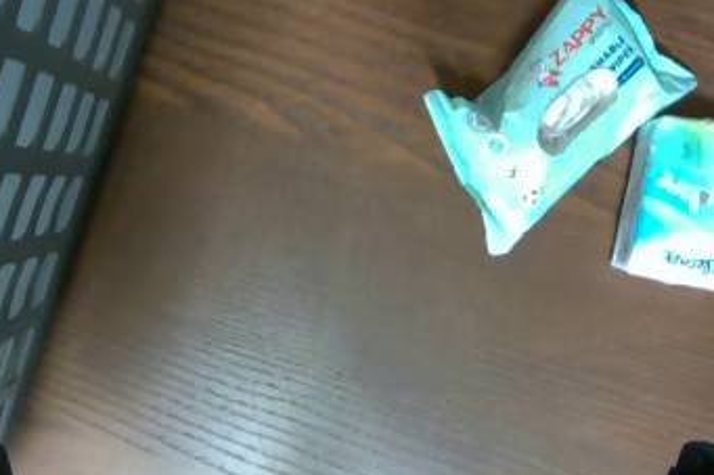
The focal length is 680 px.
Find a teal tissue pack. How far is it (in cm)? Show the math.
Location: (698, 164)
Endpoints: (673, 284), (708, 122)
Size in pixels = √((708 - 673)² + (284 - 122)²) = 166 px
Real size ≈ 7.4 cm
Depth = focal length × real size / size in pixels = 680 × 7.4 / 166 = 30.3 cm
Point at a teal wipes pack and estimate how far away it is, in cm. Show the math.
Location: (591, 80)
Endpoints: (458, 179), (650, 33)
Size in pixels = √((650 - 458)² + (179 - 33)²) = 241 px
Real size ≈ 10.4 cm
Depth = focal length × real size / size in pixels = 680 × 10.4 / 241 = 29.3 cm
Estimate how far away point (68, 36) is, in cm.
24.0
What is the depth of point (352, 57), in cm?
34.1
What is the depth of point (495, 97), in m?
0.304
